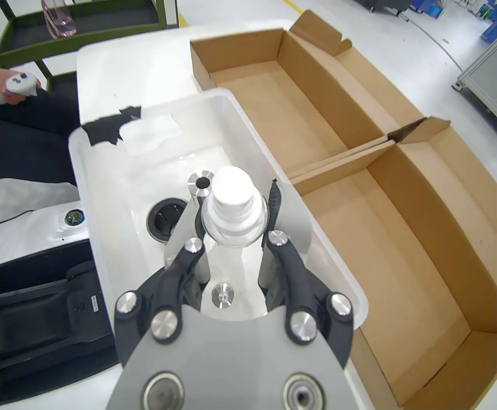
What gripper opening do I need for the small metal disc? 28 millimeters
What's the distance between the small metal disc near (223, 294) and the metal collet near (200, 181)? 146 millimeters
